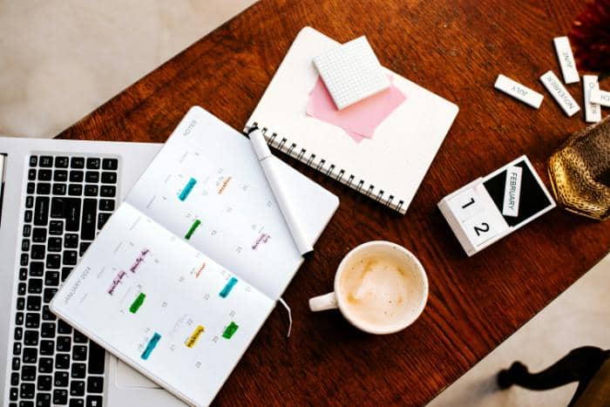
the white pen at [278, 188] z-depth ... 97.6 cm
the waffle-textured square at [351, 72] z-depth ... 101.8 cm
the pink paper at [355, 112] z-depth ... 101.3 cm
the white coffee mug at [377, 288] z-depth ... 94.2 cm
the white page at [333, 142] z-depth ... 100.2 cm
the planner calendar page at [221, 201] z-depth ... 98.0 cm
